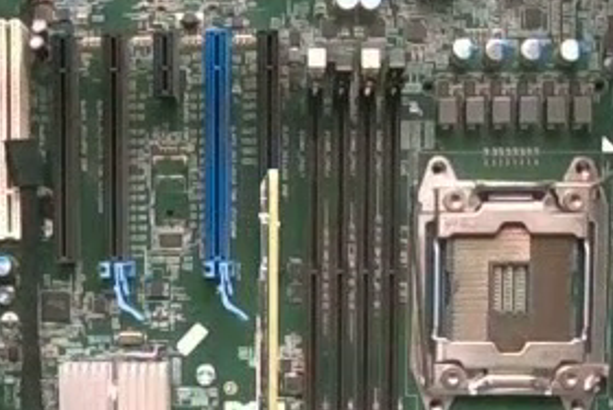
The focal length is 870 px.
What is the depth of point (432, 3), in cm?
33.9
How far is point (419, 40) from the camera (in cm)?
33.9
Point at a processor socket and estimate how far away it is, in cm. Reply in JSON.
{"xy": [511, 253], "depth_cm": 33.9}
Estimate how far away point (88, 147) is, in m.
0.350
